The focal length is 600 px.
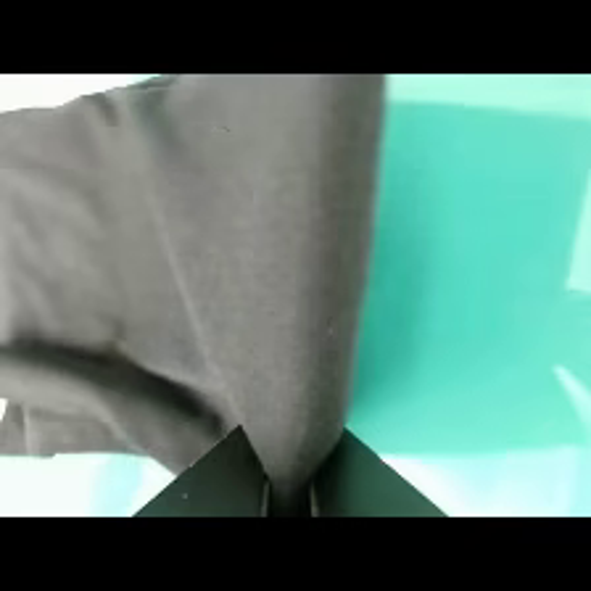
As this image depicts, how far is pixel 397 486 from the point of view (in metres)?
0.113

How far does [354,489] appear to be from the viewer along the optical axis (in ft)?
0.363

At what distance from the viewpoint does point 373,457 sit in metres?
0.124

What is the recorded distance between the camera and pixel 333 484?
0.114 m

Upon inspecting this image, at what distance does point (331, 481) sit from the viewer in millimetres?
115

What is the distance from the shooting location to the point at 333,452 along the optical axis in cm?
12.8
